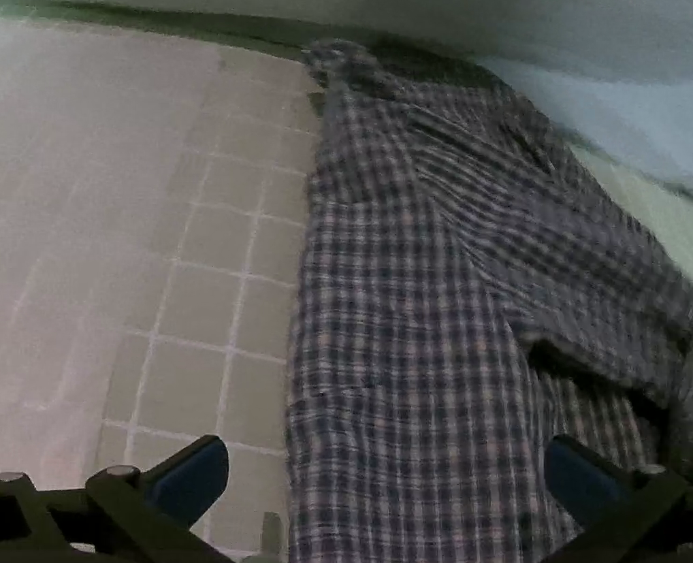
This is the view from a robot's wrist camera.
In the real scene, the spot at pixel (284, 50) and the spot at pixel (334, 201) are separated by 18.5 cm, point to point.
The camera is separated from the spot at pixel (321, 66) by 34.5 cm.
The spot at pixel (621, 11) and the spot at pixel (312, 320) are 38.9 cm apart.
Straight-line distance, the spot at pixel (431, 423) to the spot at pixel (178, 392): 10.7 cm.
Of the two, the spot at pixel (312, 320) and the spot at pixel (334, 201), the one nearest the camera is the spot at pixel (312, 320).
